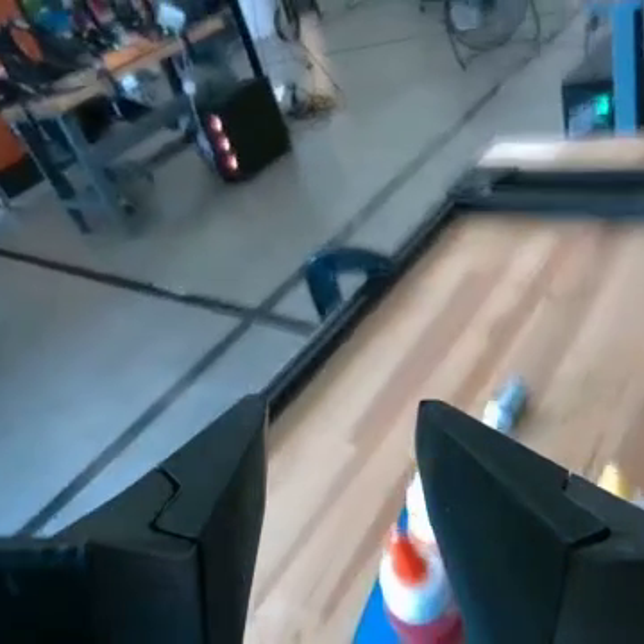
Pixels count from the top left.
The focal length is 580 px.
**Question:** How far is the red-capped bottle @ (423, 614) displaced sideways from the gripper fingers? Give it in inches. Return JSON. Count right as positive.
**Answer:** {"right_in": 1.5}

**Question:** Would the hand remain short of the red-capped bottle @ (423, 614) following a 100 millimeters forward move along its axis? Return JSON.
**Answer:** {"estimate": false}

